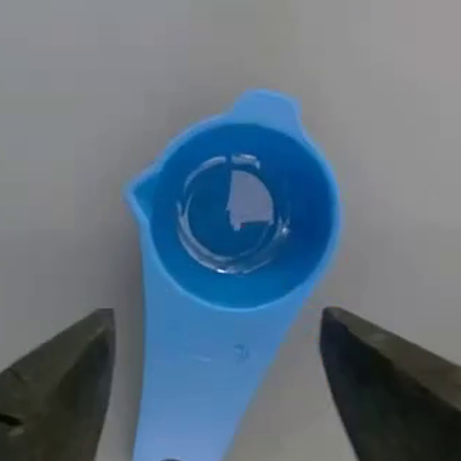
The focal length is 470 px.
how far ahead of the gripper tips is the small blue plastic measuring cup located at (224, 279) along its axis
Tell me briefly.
Roughly 5.7 centimeters.
